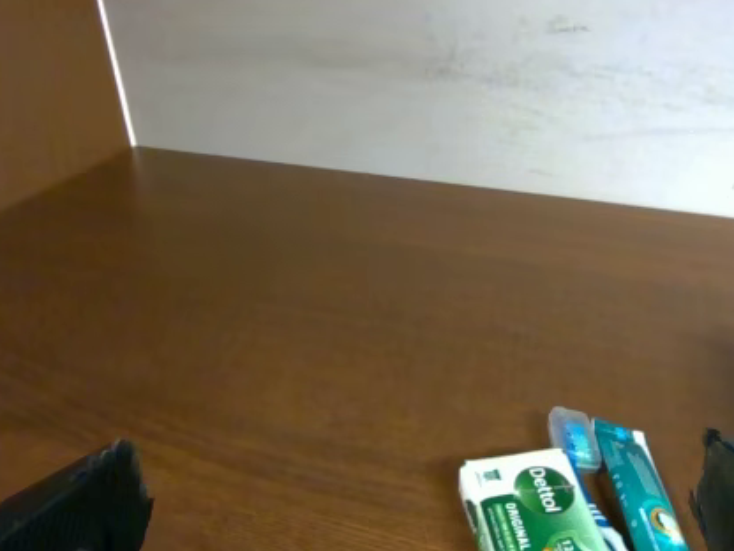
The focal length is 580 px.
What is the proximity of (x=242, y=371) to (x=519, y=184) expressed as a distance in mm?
377

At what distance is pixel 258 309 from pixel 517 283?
20.8cm

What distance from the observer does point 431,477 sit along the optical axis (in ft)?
1.001

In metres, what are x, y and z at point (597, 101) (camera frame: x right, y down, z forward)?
(0.229, -0.173, 0.545)

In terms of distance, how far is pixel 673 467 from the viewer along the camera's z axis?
0.294 metres

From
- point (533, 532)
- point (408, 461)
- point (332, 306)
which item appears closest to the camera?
point (533, 532)

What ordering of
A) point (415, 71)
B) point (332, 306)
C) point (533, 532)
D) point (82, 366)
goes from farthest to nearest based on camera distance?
point (415, 71) > point (332, 306) > point (82, 366) > point (533, 532)

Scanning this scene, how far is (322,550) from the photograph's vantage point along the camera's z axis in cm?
27.5

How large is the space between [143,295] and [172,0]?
37.4 cm

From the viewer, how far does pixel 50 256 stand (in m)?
0.538

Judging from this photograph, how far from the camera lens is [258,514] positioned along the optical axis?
0.295 meters

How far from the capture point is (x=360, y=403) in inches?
14.04

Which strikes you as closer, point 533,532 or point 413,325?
point 533,532

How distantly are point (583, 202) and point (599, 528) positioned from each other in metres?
0.421

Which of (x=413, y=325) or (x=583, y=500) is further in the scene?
(x=413, y=325)

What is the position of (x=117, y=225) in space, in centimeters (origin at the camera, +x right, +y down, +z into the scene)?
(-24.3, -5.0, 58.9)

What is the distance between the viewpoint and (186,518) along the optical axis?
296 mm

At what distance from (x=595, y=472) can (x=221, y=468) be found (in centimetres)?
20.1

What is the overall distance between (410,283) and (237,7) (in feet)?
1.257

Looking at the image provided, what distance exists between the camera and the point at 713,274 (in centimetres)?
45.1

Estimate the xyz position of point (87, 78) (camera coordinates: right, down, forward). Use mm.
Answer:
(-324, -230, 699)

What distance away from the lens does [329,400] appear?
1.187 feet

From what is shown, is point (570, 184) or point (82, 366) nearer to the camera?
point (82, 366)
